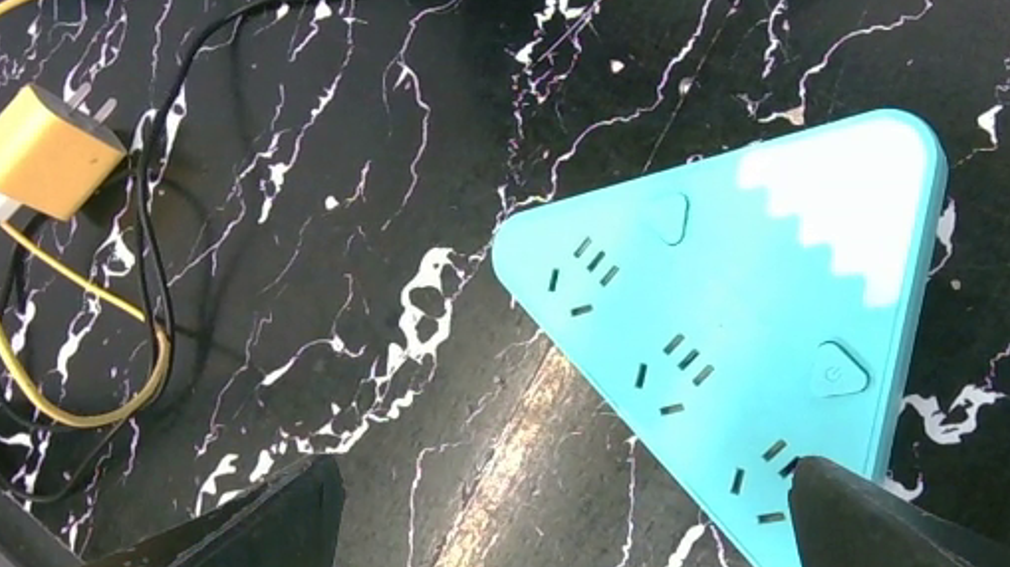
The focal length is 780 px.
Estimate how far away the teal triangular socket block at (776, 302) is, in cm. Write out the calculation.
True size ≈ 11.1 cm
Opposite edges: (633, 429), (943, 156)
Size in the image = √((943 - 633)² + (429 - 156)²) = 413 px
Depth = focal length · true size / size in the image = 780 · 11.1 / 413 = 21.0 cm
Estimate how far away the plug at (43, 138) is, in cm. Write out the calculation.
True size ≈ 5.5 cm
Opposite edges: (36, 86), (54, 216)
Size in the image = √((54 - 36)² + (216 - 86)²) = 131 px
Depth = focal length · true size / size in the image = 780 · 5.5 / 131 = 32.7 cm
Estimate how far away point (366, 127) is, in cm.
31.1
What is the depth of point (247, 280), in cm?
32.6
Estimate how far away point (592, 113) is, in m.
0.279
